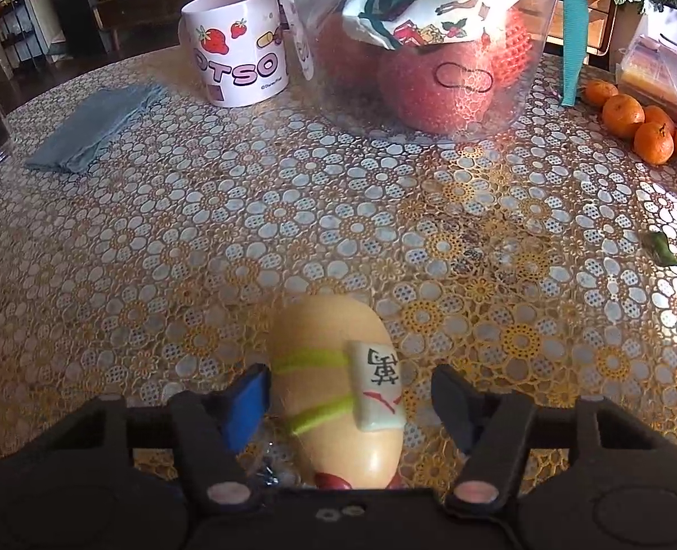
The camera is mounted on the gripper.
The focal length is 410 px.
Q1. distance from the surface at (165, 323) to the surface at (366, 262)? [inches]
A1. 4.3

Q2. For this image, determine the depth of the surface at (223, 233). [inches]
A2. 9.5

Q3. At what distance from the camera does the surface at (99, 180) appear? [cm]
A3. 29.7

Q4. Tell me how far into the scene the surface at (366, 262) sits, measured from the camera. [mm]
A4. 218

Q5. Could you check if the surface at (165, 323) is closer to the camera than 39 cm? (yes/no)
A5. yes

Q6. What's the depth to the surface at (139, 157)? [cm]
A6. 30.8

